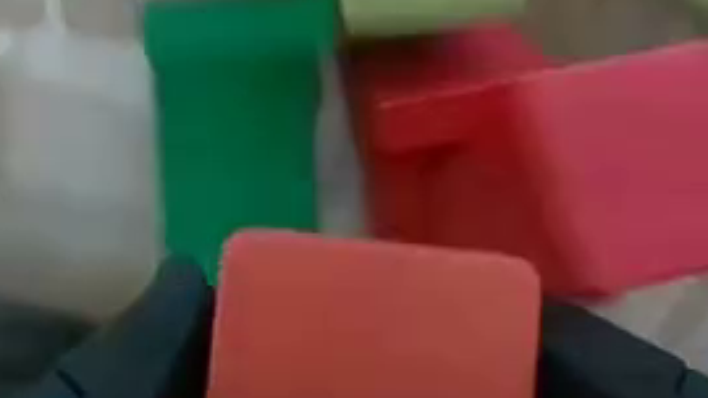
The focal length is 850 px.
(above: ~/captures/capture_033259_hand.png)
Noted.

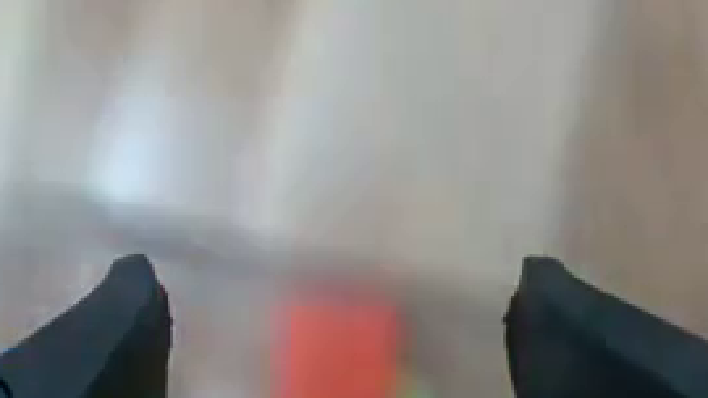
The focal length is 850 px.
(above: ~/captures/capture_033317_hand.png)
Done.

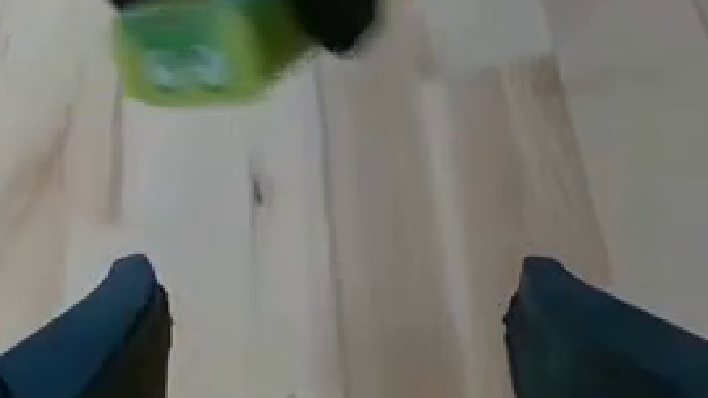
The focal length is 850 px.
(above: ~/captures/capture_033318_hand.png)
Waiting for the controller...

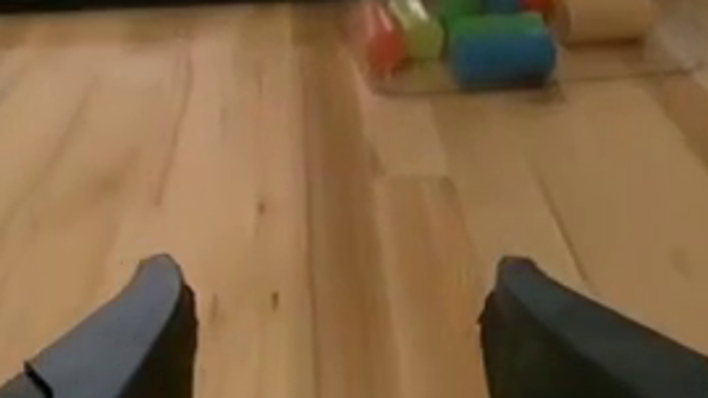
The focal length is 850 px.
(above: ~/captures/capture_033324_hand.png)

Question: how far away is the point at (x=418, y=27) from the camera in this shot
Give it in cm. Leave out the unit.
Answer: 59.1

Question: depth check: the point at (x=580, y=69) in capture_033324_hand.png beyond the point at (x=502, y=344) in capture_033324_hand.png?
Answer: Yes

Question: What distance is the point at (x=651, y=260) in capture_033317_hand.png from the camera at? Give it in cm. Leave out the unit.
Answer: 25.8

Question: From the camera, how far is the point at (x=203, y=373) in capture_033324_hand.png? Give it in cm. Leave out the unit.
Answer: 34.5

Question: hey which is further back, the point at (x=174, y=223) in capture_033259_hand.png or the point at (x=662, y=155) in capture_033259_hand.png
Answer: point at (x=174, y=223) in capture_033259_hand.png

